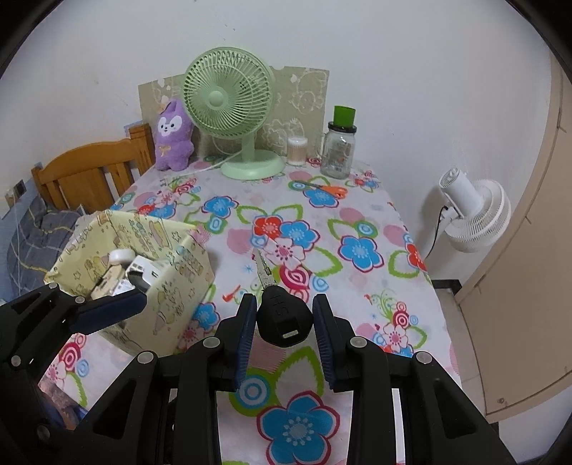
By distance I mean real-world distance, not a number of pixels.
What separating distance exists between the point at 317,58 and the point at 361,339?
65.2 cm

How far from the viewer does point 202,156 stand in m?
0.634

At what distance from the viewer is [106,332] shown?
138 millimetres

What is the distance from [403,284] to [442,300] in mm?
1168

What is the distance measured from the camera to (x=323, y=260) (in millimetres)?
339

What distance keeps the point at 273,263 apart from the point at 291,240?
0.211ft

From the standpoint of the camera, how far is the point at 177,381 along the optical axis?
0.063 metres

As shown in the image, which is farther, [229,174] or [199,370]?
[229,174]

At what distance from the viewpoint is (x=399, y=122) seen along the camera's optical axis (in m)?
0.535

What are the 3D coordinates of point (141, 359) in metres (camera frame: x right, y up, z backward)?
(-0.054, -0.043, -0.062)

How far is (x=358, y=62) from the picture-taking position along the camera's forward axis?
42.6 centimetres

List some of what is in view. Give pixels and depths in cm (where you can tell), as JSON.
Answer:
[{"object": "box", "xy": [186, 261], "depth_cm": 22.4}, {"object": "white floor fan", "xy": [472, 215], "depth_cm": 50.6}, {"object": "table", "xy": [361, 215], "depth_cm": 43.3}, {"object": "pale green desk fan", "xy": [229, 107], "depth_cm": 36.1}, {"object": "key", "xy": [282, 317], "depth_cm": 11.4}, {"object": "plain white wall", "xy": [393, 54]}]

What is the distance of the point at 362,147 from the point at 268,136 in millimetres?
294

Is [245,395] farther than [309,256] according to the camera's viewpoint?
No

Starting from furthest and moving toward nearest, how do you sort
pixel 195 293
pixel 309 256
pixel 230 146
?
pixel 230 146 → pixel 309 256 → pixel 195 293

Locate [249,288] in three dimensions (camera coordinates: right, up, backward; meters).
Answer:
(-0.047, -0.060, -0.298)

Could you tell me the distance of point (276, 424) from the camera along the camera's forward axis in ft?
0.565

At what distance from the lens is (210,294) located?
0.942ft
